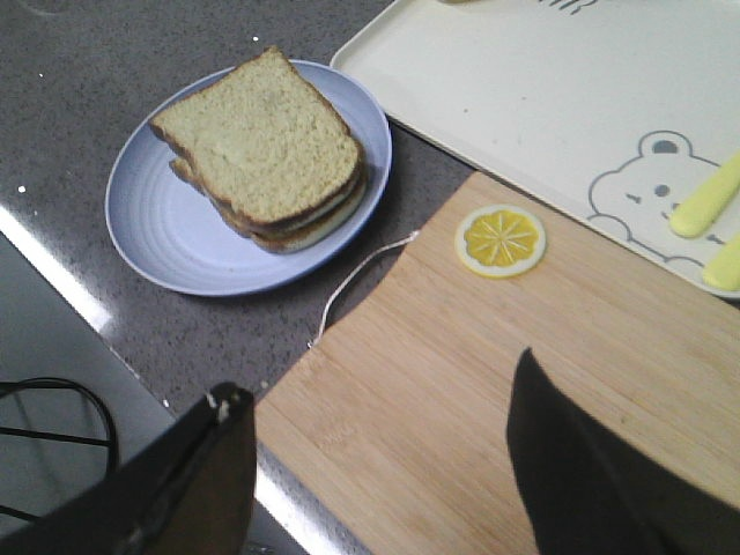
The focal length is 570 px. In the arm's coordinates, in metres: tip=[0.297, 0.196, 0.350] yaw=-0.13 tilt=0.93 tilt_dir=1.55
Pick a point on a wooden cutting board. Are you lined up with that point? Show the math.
Wooden cutting board: at (386, 419)
Going straight down, the gripper lands at: (443, 547)
Error right in the image ≈ -0.028 m
Error up in the image ≈ 0.068 m
Image right, in the arm's axes = (cos(yaw), sin(yaw)) = (cos(-0.13), sin(-0.13)) = (0.992, -0.130)
Image up, in the arm's axes = (-sin(yaw), cos(yaw)) = (0.130, 0.992)
Move = error right * image right + error up * image up = -0.028 * (0.992, -0.130) + 0.068 * (0.130, 0.992) = (-0.019, 0.071) m
Target = tip + move = (0.297, 0.196) + (-0.019, 0.071) = (0.278, 0.267) m
Length of the move = sqrt((-0.019)^2 + 0.071^2) = 0.073 m
Lined up (within 0.02 m)? 0.073 >= 0.02, so no
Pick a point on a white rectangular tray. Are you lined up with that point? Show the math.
White rectangular tray: at (599, 104)
Going straight down, the gripper lands at: (443, 547)
Error right in the image ≈ 0.142 m
Error up in the image ≈ 0.302 m
Image right, in the arm's axes = (cos(yaw), sin(yaw)) = (cos(-0.13), sin(-0.13)) = (0.992, -0.130)
Image up, in the arm's axes = (-sin(yaw), cos(yaw)) = (0.130, 0.992)
Move = error right * image right + error up * image up = 0.142 * (0.992, -0.130) + 0.302 * (0.130, 0.992) = (0.180, 0.281) m
Target = tip + move = (0.297, 0.196) + (0.180, 0.281) = (0.477, 0.477) m
Length of the move = sqrt(0.180^2 + 0.281^2) = 0.334 m
Lined up (within 0.02 m)? 0.334 >= 0.02, so no
